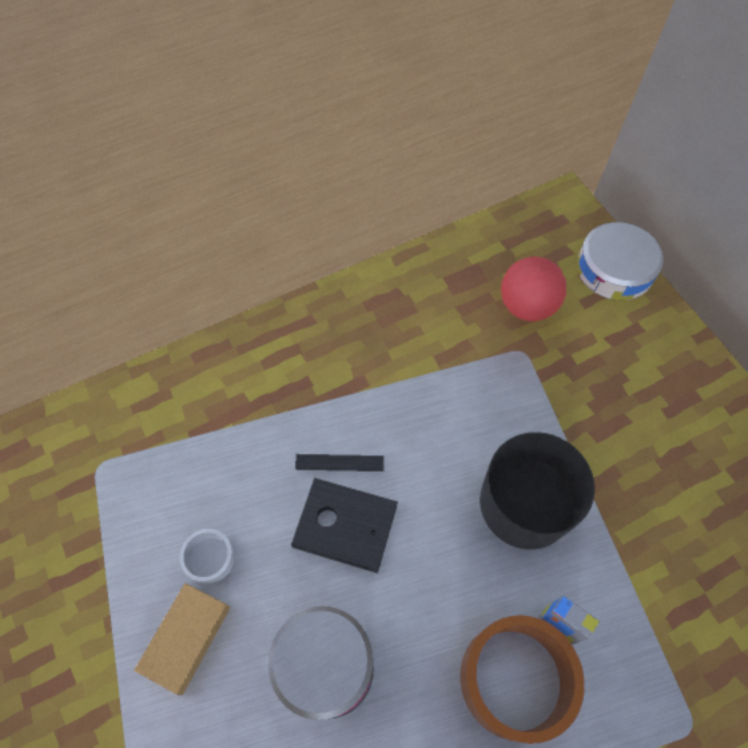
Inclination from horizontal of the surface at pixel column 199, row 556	1°
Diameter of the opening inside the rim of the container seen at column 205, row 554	39 mm
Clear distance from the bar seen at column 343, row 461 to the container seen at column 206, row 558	90 mm
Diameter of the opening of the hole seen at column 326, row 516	18 mm
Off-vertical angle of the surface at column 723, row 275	0°
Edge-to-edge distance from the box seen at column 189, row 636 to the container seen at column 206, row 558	5 mm
